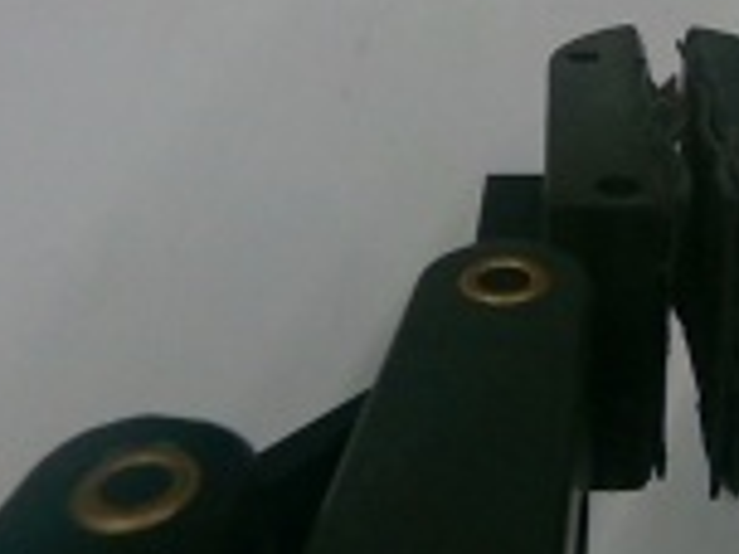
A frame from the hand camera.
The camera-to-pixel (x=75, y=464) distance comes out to 6.8 cm.
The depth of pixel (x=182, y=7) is 16.7 cm.
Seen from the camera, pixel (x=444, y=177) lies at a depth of 14.5 cm.
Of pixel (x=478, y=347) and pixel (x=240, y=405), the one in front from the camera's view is pixel (x=478, y=347).
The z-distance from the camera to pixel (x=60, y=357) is 14.4 cm.
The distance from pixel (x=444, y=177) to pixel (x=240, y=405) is 3.9 cm.
